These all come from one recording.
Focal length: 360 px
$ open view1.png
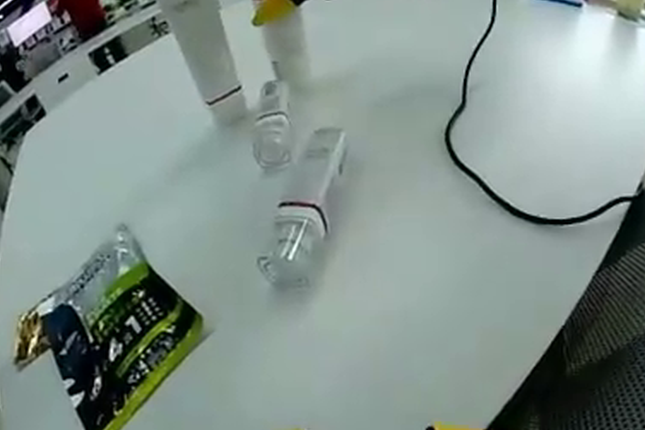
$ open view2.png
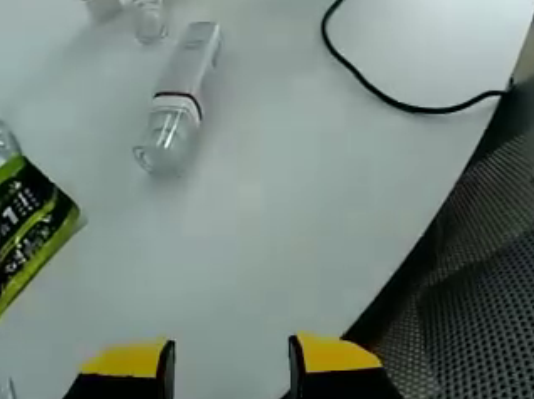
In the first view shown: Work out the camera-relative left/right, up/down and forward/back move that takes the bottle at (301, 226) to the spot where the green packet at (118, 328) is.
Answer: Left by 130 mm, down by 64 mm, forward by 1 mm.
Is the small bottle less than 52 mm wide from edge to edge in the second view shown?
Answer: Yes.
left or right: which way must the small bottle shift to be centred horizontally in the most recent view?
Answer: Right.
